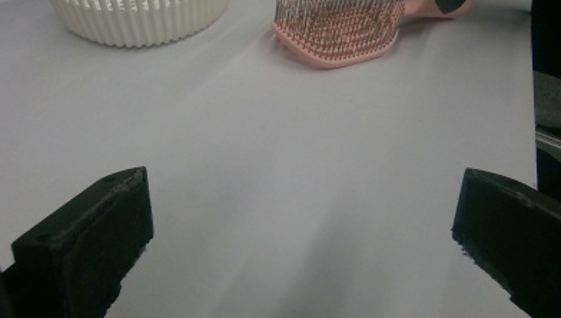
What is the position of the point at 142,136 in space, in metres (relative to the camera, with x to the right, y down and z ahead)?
(-0.085, -0.014, 0.189)

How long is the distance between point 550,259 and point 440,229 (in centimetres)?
11.8

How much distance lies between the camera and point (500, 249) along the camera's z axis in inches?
2.85

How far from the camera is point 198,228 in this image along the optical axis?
0.157m

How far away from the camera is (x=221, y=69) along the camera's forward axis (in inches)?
9.38

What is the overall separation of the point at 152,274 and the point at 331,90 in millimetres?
173

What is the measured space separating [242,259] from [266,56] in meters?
0.170

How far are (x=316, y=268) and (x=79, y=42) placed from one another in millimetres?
243

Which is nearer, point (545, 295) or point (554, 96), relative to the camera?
point (545, 295)

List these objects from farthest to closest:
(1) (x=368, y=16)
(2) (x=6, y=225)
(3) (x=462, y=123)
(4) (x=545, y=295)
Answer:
(1) (x=368, y=16)
(3) (x=462, y=123)
(2) (x=6, y=225)
(4) (x=545, y=295)

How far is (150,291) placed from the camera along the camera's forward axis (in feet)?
0.447

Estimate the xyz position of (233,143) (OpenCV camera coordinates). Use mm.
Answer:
(-29, -9, 194)

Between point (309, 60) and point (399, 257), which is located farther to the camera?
point (309, 60)

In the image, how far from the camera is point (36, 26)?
0.244 meters

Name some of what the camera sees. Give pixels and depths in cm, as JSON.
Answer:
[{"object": "basket", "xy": [139, 13], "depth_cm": 21.5}, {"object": "hairbrush", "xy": [339, 25], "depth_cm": 27.6}]

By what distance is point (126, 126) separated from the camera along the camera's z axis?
0.192m

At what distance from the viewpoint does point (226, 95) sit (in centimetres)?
22.1

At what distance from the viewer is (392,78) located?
25.8cm
